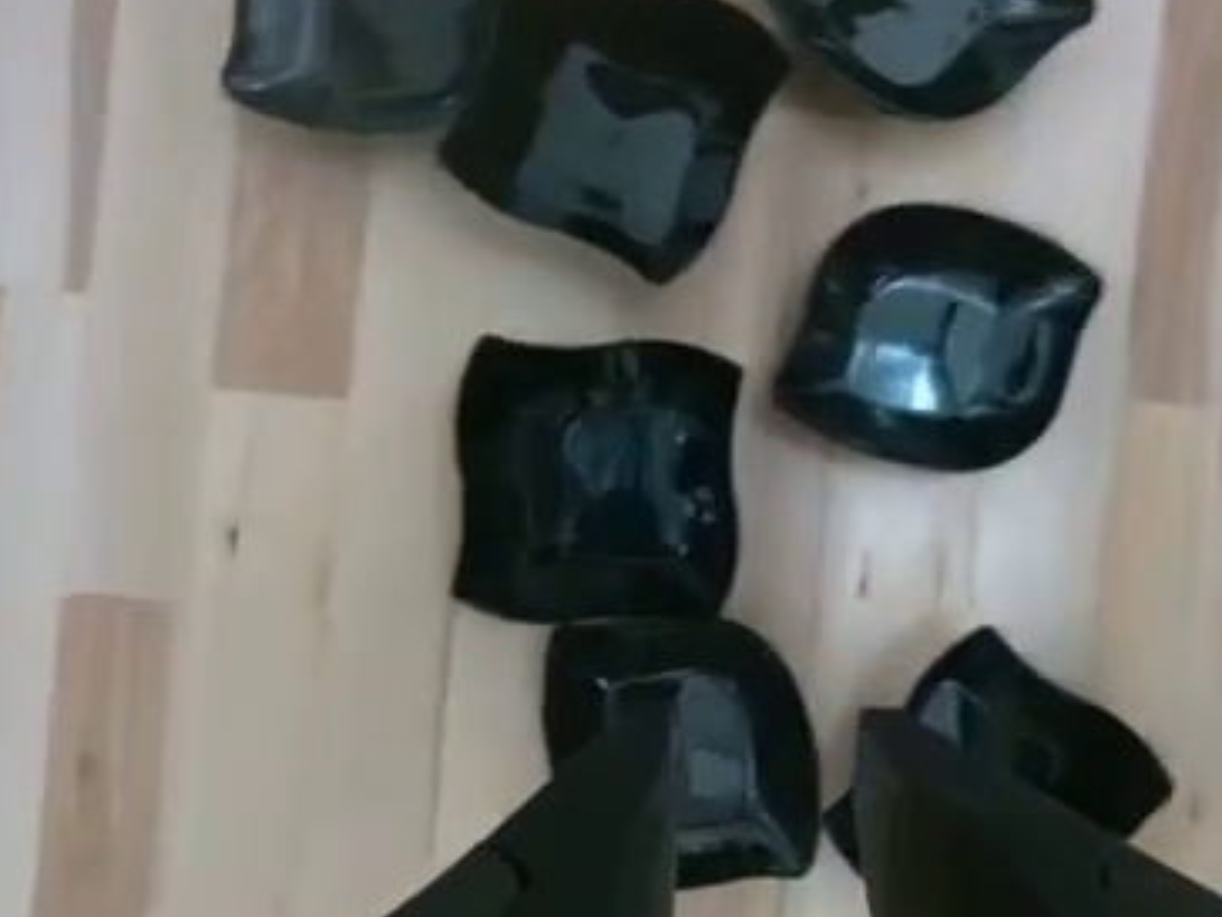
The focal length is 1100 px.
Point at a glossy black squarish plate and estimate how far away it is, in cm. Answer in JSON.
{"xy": [924, 374], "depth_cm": 35.5}
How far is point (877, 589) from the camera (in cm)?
37.8
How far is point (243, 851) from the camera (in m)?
0.373
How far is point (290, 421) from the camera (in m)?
0.366
